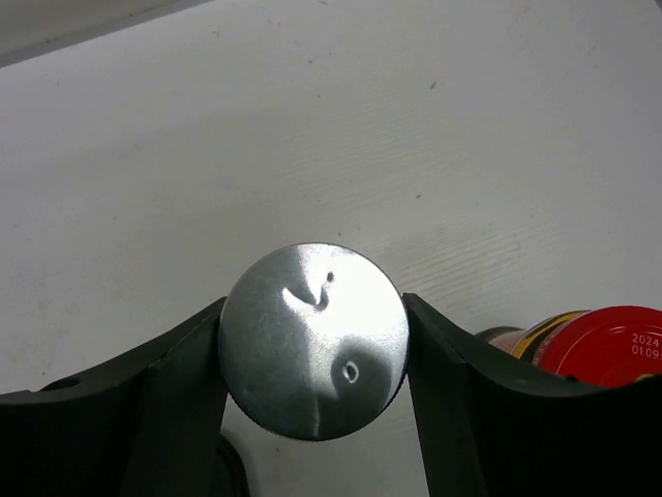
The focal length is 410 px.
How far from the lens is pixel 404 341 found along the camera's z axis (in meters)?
0.11

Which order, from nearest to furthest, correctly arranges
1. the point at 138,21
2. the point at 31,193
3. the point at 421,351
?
the point at 421,351
the point at 31,193
the point at 138,21

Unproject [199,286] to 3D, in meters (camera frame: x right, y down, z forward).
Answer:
(-0.091, 0.023, 0.277)

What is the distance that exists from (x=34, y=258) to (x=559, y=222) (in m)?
0.37

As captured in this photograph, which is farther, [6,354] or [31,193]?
[31,193]

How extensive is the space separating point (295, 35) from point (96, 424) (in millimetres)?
330

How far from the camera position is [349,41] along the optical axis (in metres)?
0.32

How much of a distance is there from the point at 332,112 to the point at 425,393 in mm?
242

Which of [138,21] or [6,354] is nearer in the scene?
[6,354]

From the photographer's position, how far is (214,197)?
293 mm

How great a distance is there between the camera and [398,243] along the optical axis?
0.908 feet

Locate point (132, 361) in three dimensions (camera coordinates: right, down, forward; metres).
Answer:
(-0.043, 0.024, 0.088)

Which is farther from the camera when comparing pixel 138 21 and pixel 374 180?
pixel 138 21

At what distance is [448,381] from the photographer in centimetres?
8.9

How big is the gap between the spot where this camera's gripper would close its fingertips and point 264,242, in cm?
14.2

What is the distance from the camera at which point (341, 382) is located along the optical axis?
107mm

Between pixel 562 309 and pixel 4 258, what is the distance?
387 mm

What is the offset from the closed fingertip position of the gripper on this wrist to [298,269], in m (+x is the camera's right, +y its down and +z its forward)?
(-0.005, -0.014, -0.034)

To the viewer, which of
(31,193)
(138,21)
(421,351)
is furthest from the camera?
(138,21)

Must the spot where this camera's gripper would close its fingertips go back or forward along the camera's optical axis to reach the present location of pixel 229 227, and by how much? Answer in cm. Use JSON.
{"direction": "forward", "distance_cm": 13.7}

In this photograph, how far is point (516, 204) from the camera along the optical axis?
0.916 ft

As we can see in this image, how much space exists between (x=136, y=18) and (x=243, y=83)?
4.66 inches

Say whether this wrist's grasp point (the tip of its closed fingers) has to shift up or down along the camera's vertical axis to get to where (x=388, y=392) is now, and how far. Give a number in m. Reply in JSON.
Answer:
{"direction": "down", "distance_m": 0.018}

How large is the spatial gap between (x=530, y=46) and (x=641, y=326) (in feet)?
0.87

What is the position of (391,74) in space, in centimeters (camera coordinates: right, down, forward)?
(4.5, -13.6, 31.0)

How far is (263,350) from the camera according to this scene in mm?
109

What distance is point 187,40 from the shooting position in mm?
328
